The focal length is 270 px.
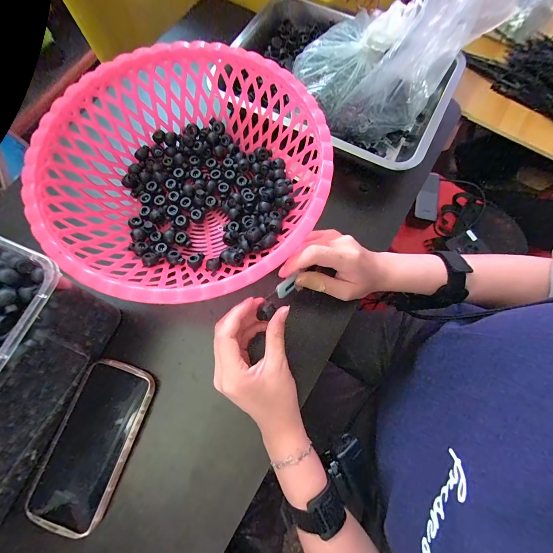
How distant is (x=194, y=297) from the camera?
0.780ft

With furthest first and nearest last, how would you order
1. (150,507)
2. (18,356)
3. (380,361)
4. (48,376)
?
1. (380,361)
2. (150,507)
3. (48,376)
4. (18,356)

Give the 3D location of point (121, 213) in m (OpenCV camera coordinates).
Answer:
(-0.200, -0.081, 0.352)

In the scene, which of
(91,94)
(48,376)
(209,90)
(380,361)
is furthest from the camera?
(380,361)

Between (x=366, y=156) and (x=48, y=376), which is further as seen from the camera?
(x=366, y=156)

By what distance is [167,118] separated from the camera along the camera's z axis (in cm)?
37.0

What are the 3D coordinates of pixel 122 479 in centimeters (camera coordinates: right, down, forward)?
(-15.9, 21.0, 28.2)

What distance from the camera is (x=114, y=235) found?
330 mm

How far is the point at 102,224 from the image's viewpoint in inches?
12.91

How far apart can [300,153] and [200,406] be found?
0.32m

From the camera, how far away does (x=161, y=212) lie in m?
0.34

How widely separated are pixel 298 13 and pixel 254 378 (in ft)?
1.83

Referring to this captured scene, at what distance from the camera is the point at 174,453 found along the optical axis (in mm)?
295

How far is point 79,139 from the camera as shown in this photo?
320 mm

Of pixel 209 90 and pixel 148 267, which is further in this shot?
pixel 209 90

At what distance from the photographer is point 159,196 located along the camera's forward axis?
353 mm

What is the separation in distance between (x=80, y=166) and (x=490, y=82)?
99.1 cm

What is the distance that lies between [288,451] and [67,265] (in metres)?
0.26

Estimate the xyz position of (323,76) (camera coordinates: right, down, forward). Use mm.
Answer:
(61, -263, 359)

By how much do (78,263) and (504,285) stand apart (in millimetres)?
446

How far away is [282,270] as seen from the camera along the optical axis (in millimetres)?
268

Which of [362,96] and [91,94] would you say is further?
[362,96]

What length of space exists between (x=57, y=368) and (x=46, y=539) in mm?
169
